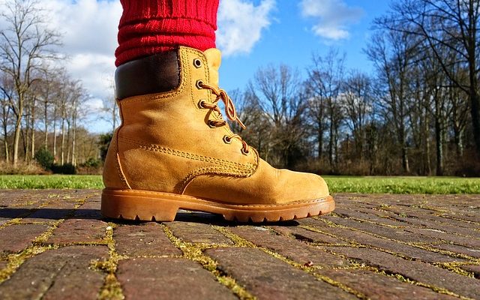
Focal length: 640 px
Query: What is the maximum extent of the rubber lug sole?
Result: Approximately 28.2cm.
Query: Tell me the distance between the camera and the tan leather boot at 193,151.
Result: Approximately 78.6cm.
